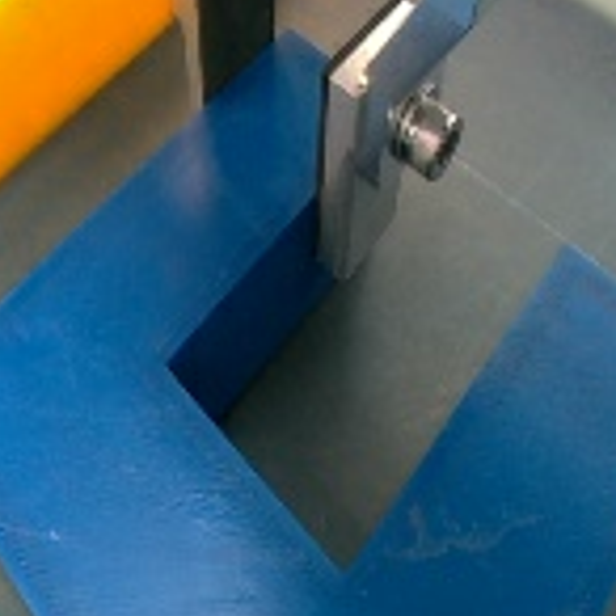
[request] In this picture, how far from the camera is point (x=369, y=35)?
1) 12 centimeters
2) 7 centimeters
3) 22 centimeters
4) 39 centimeters
[reply] 1
[request] In terms of depth, which comes first from the camera: point (x=419, y=525) or point (x=267, y=415)?
1) point (x=267, y=415)
2) point (x=419, y=525)
[reply] 2
[request] What distance separates point (x=419, y=525) from point (x=267, y=415)?
1) 4 centimeters
2) 10 centimeters
[reply] 1
[request] Please tell me the depth of point (x=90, y=65) as seen from the camera.
1) 18 centimeters
2) 11 centimeters
[reply] 1
[request] Find the distance between point (x=183, y=533) and the camera.
1) 5 centimeters
2) 11 centimeters
[reply] 2
[request] Checking: how far is point (x=293, y=272) from point (x=183, y=533)?
1) 6 centimeters
2) 16 centimeters
3) 3 centimeters
4) 9 centimeters
[reply] 1
[request] Say the depth of point (x=352, y=453).
1) 25 centimeters
2) 43 centimeters
3) 74 centimeters
4) 14 centimeters
[reply] 4
[request] Length of the straight line joining point (x=369, y=35) and point (x=352, y=453)?
1) 10 centimeters
2) 6 centimeters
[reply] 2
